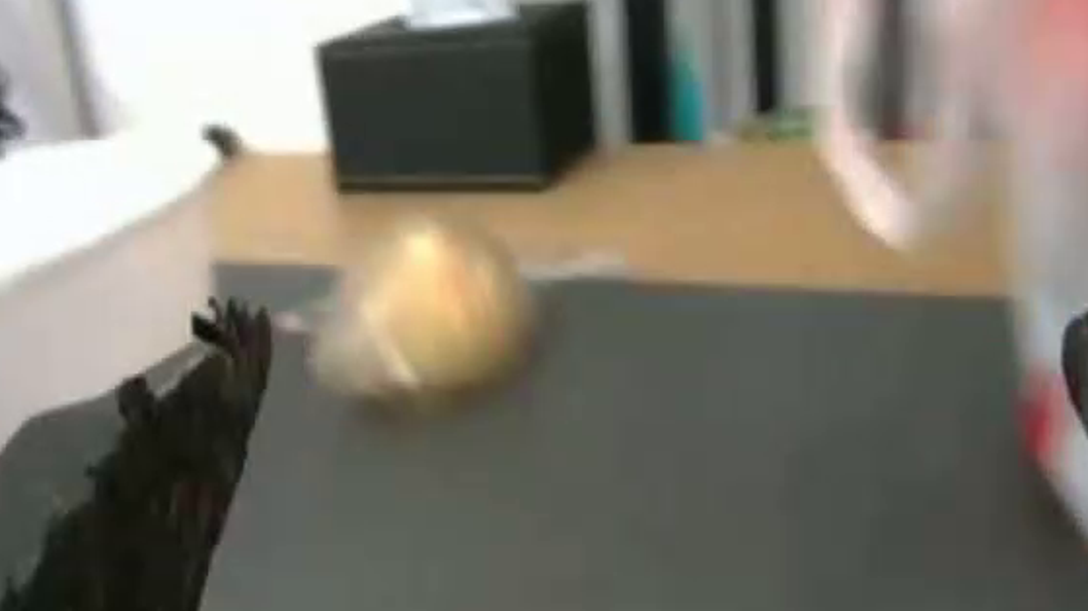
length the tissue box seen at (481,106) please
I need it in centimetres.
22
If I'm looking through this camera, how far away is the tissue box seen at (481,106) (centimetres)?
74
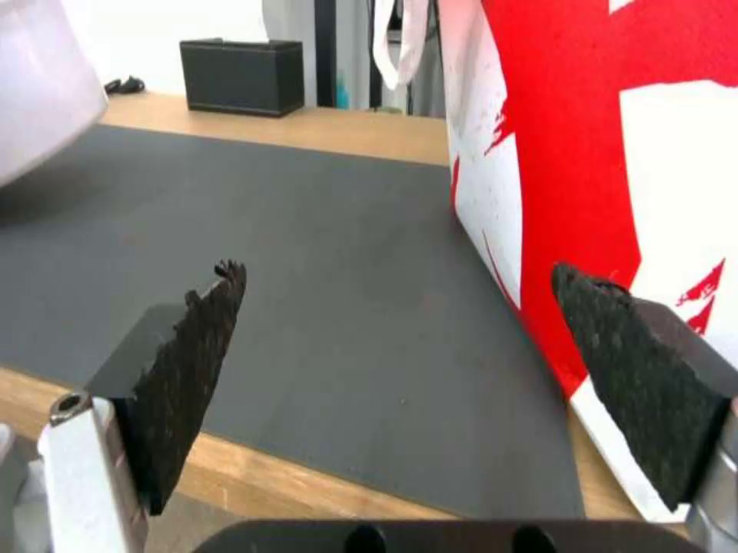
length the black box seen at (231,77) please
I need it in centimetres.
23
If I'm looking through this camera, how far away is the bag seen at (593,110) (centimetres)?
15
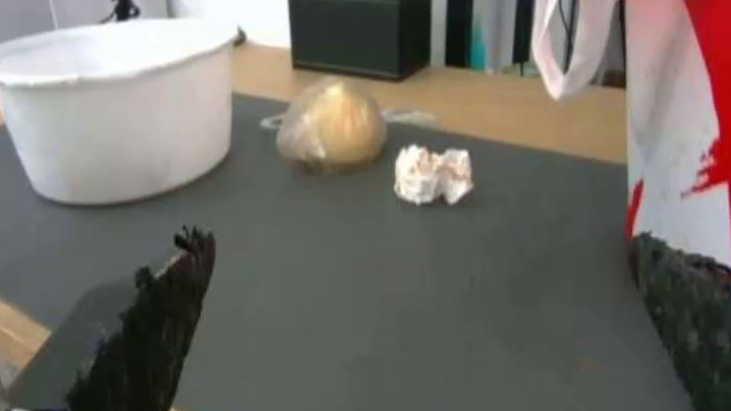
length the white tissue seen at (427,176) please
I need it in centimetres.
7
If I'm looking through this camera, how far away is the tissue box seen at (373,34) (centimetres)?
75
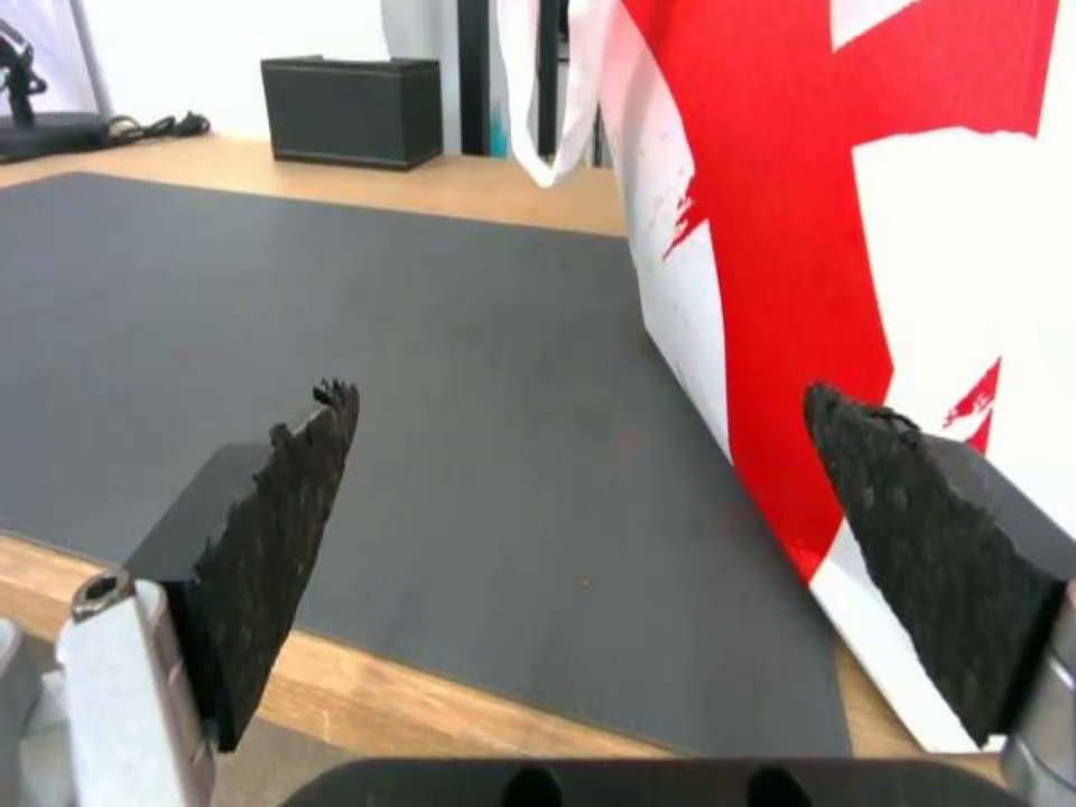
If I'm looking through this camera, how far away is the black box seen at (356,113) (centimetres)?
70
